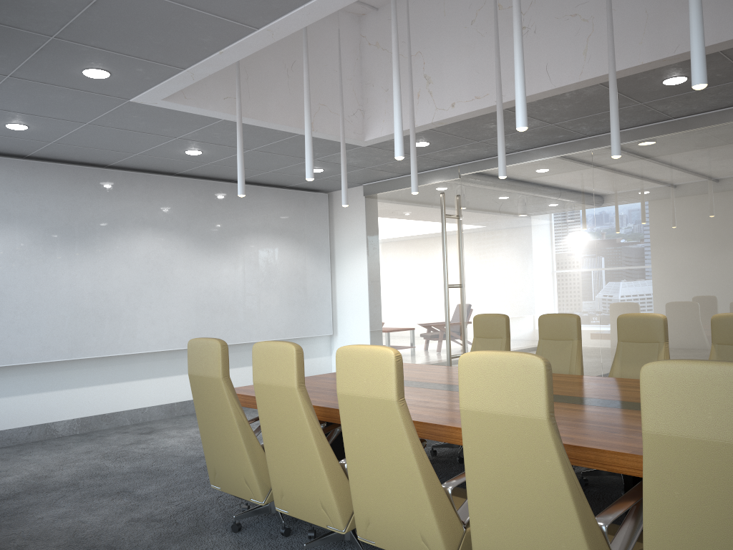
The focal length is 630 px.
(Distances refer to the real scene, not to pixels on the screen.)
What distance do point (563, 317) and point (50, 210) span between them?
6.21 m

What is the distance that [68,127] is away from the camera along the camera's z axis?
6.57m

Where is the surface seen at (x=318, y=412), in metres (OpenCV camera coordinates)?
(-0.33, 0.97, 4.45)

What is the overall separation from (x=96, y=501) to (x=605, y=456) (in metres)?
4.27

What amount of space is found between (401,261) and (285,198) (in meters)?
2.21

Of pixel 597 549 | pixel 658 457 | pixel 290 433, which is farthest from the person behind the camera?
pixel 290 433

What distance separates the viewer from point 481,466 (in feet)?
9.26

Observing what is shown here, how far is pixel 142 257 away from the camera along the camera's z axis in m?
8.70

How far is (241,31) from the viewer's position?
4370 millimetres

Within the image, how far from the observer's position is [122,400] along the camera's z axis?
8.63m

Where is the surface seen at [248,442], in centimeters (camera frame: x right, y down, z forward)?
(-79, 113, 426)

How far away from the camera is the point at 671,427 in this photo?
2.19 m

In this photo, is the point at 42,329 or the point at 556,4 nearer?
the point at 556,4

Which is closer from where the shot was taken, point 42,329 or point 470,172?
point 42,329

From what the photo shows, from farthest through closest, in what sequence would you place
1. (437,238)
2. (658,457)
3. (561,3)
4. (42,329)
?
(437,238) → (42,329) → (561,3) → (658,457)

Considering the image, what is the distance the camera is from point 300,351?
3.68 m

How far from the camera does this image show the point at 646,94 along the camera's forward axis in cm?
618

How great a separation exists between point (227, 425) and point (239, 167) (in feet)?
8.57

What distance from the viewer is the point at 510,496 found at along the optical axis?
9.03 feet

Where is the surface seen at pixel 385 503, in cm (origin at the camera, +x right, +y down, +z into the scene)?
(10, 121, 336)

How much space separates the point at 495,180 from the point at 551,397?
6.63 meters

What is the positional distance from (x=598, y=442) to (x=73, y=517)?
4.06 meters

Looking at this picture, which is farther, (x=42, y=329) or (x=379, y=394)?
(x=42, y=329)
